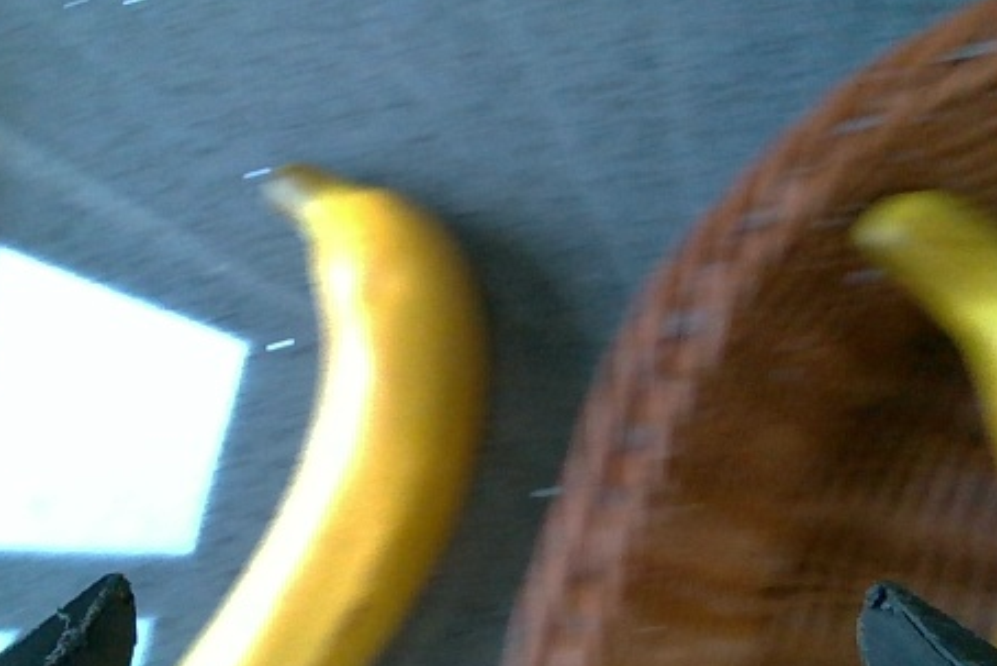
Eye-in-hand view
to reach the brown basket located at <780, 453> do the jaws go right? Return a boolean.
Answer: True
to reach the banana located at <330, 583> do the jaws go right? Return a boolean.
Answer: False
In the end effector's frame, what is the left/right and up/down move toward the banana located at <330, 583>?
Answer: Left: 3.1 cm / down: 7.2 cm
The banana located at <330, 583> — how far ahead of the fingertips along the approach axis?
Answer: 8.5 cm
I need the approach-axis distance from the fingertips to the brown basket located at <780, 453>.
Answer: 8.1 cm
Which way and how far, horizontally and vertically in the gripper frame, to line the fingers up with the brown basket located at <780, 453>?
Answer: Right: 6.8 cm / down: 3.2 cm
